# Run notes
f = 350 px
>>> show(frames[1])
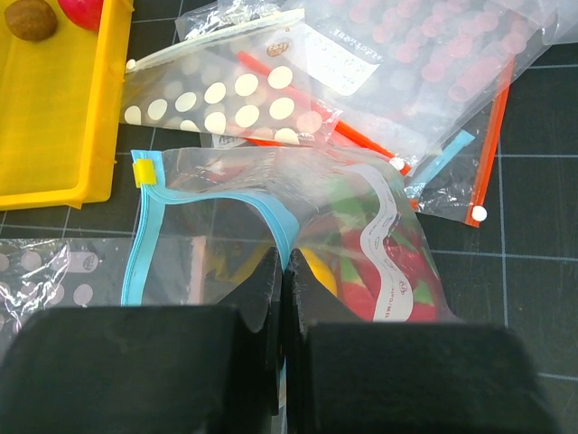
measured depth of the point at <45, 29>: 53.5 cm
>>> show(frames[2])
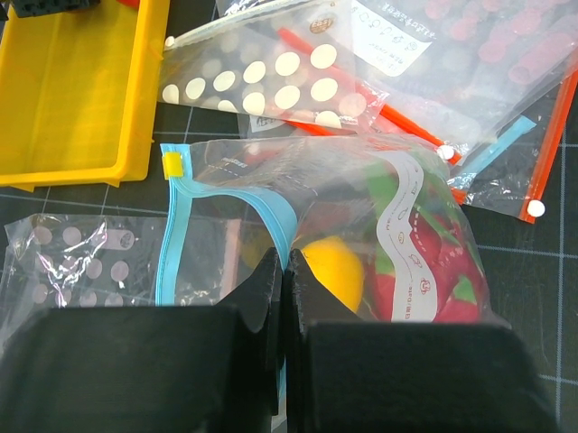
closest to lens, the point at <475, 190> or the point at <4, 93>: the point at <475, 190>
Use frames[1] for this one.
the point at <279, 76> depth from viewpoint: 41.2 cm
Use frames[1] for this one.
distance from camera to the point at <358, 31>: 43.1 cm
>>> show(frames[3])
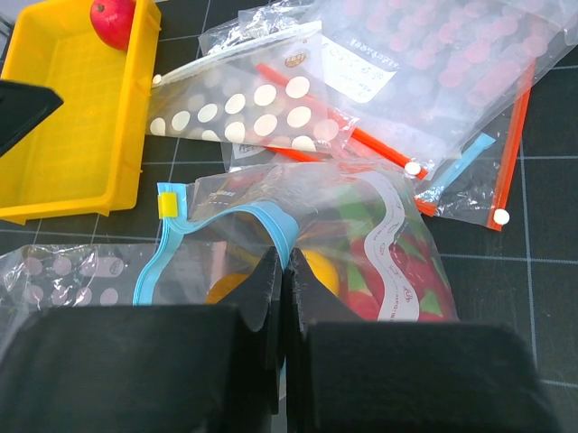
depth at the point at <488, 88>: 38.3 cm
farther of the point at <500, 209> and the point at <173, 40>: the point at <173, 40>
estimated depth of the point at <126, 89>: 45.8 cm
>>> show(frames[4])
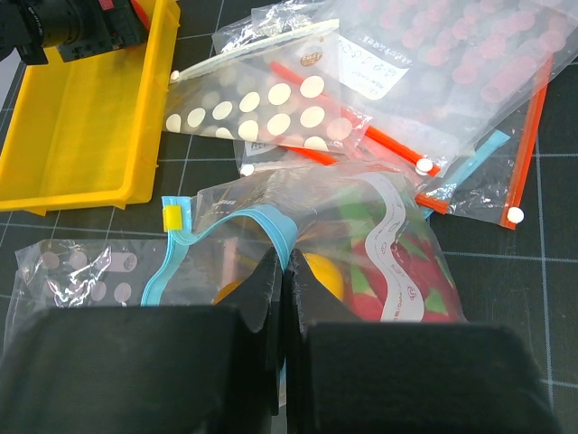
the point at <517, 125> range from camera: 36.7 cm
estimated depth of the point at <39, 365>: 3.1 cm
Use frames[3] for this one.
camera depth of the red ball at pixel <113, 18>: 50.7 cm
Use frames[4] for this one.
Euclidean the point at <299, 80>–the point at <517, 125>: 24.4 cm
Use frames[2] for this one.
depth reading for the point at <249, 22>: 45.1 cm
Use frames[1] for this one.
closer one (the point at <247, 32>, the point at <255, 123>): the point at <255, 123>
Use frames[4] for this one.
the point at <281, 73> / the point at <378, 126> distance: 14.6 cm
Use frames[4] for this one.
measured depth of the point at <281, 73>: 44.9 cm
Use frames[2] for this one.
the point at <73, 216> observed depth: 46.9 cm
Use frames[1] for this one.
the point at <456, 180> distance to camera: 37.2 cm
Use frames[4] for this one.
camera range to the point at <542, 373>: 30.7 cm
